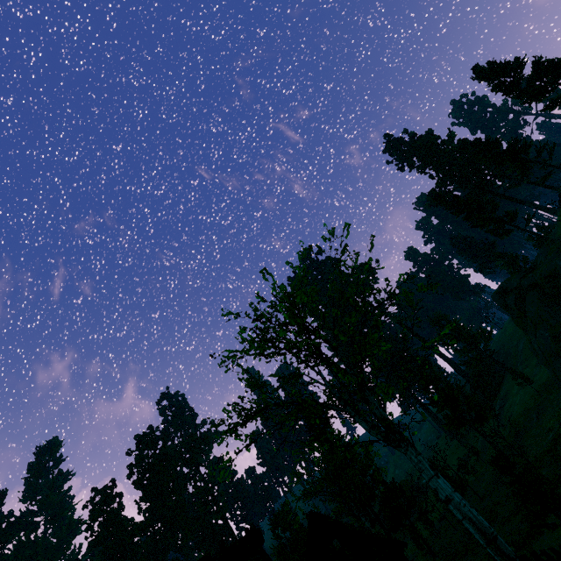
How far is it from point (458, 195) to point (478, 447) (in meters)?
44.0

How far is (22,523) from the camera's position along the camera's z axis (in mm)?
69375

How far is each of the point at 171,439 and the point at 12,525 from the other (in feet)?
141

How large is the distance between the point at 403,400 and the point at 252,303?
66.7 meters

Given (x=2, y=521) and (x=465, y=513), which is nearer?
(x=465, y=513)

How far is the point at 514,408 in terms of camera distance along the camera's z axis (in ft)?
130

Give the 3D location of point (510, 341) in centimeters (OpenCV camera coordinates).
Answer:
(4832, 1279, 5891)

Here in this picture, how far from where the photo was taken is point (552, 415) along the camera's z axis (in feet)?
89.6

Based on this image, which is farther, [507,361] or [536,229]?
[507,361]

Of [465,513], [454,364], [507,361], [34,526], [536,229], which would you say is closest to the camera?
[465,513]

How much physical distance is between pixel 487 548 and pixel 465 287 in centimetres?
8128

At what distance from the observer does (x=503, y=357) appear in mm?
59531

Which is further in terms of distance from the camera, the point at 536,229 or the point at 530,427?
the point at 536,229

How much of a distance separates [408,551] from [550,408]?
106 feet

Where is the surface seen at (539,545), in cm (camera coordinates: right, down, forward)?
(1392, 1425, 1508)

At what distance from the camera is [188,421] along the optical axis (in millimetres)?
75875

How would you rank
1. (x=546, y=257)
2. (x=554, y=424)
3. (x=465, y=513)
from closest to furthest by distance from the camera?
(x=465, y=513), (x=554, y=424), (x=546, y=257)

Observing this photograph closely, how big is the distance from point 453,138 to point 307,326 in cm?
6526

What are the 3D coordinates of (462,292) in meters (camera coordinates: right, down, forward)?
(50.58, 3.29, 78.00)

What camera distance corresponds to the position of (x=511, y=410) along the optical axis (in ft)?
133

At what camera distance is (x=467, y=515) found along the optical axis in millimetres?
9617

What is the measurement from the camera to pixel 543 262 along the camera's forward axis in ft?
113

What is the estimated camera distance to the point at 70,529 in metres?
72.1
